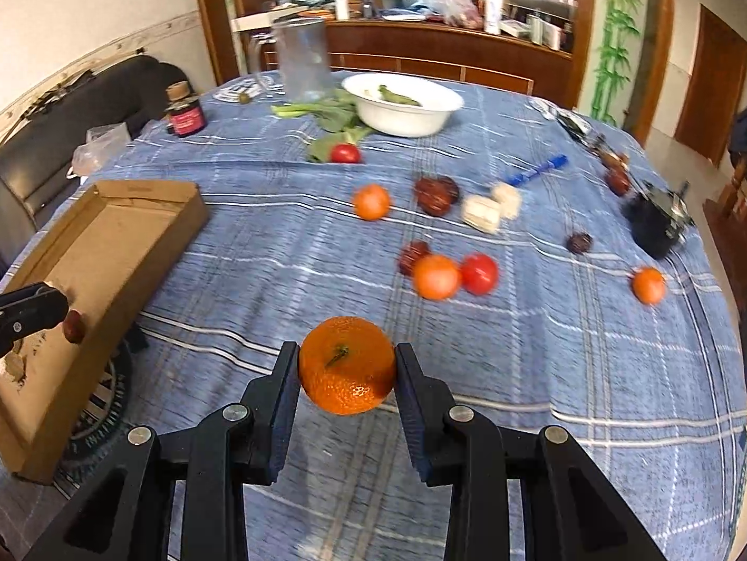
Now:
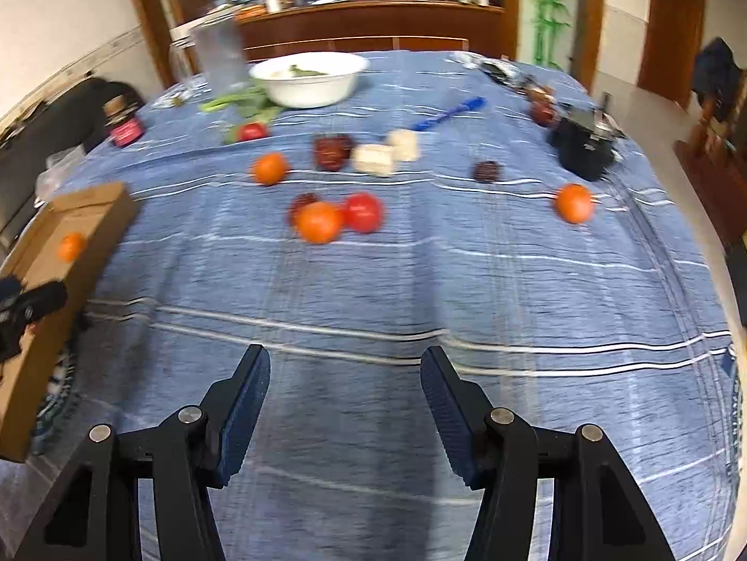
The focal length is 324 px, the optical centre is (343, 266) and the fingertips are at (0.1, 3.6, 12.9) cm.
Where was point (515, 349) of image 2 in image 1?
[598, 421]
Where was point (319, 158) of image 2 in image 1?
[421, 199]
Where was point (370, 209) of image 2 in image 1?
[490, 273]
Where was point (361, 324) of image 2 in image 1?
[477, 391]
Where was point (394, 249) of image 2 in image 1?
[504, 315]
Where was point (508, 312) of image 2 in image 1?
[596, 387]
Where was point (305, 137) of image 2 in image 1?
[403, 171]
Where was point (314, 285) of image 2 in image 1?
[429, 345]
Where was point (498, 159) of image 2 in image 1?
[587, 229]
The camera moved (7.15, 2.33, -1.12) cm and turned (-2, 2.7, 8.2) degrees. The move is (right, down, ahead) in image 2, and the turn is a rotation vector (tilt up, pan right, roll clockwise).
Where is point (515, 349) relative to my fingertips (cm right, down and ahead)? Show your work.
Match in image 1: (598, 421)
Lens distortion: too large to triangulate
Depth by eye ≈ 16.5 cm
Right of the camera ≈ 10.0 cm
Down from the camera ≈ 4.8 cm
From the fingertips = (right, down, depth) - fingertips = (10.0, 4.8, 16.5) - (0.1, 3.6, 12.9) = (9.9, 1.2, 3.6) cm
Is that point where the fingertips would close? no
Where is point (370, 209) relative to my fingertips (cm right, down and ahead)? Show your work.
Match in image 1: (490, 273)
Lens distortion: too large to triangulate
Depth by eye ≈ 22.0 cm
Right of the camera = (x - centre x) * depth / focal length = (370 - 343) * 22.0 / 324 = 1.8 cm
Down from the camera = (y - centre y) * depth / focal length = (209 - 266) * 22.0 / 324 = -3.9 cm
From the fingertips = (right, down, depth) - fingertips = (1.8, -3.9, 22.0) - (0.1, 3.6, 12.9) = (1.7, -7.5, 9.1) cm
Is that point where the fingertips would close? no
